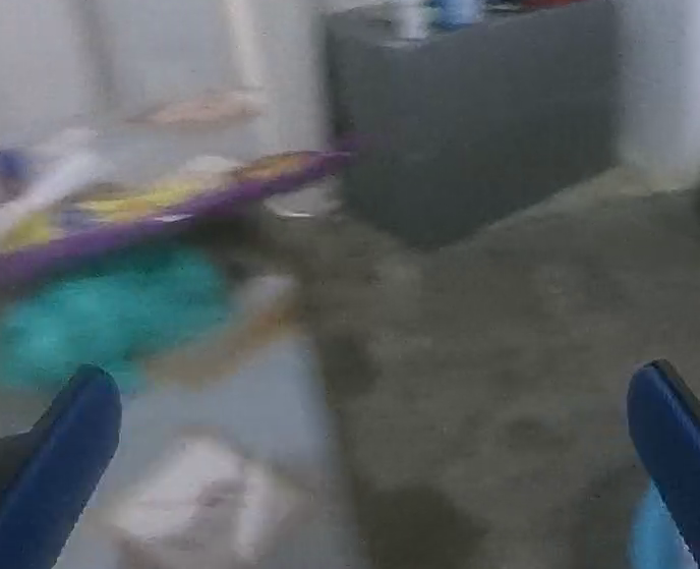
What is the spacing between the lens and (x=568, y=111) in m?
1.149

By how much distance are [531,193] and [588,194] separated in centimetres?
11.7

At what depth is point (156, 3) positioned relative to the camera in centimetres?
105.9

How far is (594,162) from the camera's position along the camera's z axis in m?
1.265

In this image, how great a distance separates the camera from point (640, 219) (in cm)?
108.4

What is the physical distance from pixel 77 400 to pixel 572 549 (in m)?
0.630

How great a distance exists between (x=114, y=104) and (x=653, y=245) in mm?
1081

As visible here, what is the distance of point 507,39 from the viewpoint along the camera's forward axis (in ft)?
3.244

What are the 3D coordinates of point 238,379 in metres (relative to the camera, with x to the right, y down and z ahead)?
(-0.046, 0.040, 0.254)

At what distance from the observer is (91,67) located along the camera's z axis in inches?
44.56

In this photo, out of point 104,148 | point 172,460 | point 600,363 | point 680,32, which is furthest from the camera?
point 680,32

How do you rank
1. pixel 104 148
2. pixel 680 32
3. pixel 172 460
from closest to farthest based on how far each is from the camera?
1. pixel 172 460
2. pixel 104 148
3. pixel 680 32

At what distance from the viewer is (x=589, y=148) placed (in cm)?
123.4

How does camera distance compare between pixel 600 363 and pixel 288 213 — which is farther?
pixel 288 213

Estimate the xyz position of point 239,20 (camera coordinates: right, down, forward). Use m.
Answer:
(-0.212, -0.486, 1.079)

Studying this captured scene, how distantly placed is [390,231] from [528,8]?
1.570 feet

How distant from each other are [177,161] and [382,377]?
50.0 centimetres

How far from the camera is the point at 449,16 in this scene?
93.9 centimetres

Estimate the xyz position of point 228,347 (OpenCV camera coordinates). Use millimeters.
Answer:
(-53, 28, 271)

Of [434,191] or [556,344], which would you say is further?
[434,191]

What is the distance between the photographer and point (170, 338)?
275mm

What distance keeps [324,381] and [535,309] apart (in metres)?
0.338

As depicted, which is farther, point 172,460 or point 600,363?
point 600,363
